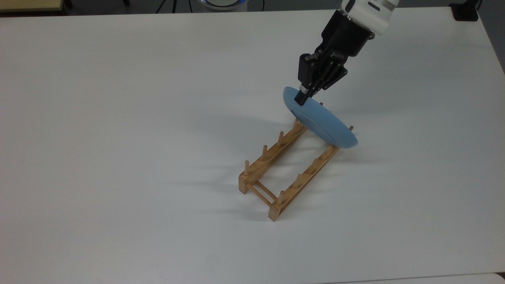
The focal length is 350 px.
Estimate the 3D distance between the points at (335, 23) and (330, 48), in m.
0.041
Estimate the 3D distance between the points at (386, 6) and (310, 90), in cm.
18.9
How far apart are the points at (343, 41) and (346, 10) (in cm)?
5.0
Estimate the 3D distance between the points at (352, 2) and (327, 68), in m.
0.126
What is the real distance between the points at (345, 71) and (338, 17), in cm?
12.3
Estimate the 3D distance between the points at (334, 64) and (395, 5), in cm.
13.7
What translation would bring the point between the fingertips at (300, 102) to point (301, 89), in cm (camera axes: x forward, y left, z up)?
-2.3, 0.0, 2.2
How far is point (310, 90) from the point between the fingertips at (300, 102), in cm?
3.8
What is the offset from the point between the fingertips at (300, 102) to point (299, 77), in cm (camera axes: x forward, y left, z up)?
-4.2, 0.7, 4.2
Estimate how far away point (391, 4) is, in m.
0.562
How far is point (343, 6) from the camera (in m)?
0.574
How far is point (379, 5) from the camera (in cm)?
54.2
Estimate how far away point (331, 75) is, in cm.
65.5
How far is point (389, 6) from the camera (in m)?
0.561
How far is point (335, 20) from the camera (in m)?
0.594
